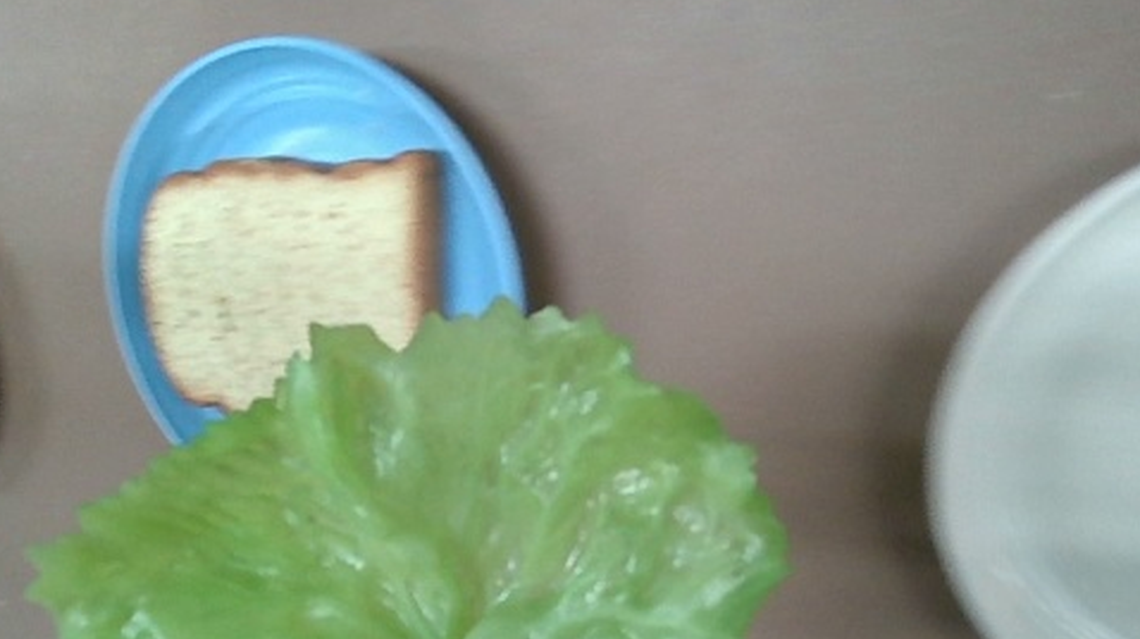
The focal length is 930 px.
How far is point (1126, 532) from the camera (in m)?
0.290
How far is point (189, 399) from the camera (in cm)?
40.5
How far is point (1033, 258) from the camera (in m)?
0.271
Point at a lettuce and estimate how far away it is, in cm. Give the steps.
Location: (473, 525)
Opposite edges: (171, 451), (752, 612)
Size in pixels = √((752 − 171)² + (612 − 451)²) = 603 px
True size ≈ 9.3 cm
Depth = focal length × true size / size in pixels = 930 × 9.3 / 603 = 14.3 cm
